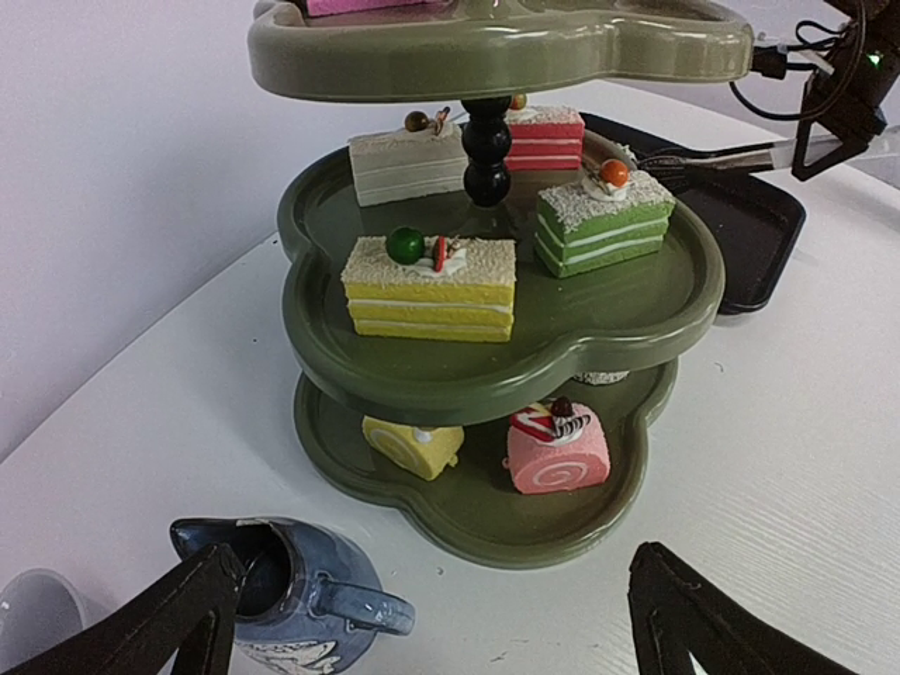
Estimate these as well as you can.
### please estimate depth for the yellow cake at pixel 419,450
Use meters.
The yellow cake at pixel 419,450 sits about 0.267 meters away.

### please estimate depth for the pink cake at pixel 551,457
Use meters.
The pink cake at pixel 551,457 sits about 0.249 meters away.

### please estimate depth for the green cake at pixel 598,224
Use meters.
The green cake at pixel 598,224 sits about 0.198 meters away.

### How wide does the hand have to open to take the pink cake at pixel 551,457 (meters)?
0.057 meters or so.

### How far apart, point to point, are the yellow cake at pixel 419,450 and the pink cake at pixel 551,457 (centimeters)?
Straight line: 7.4 centimeters.

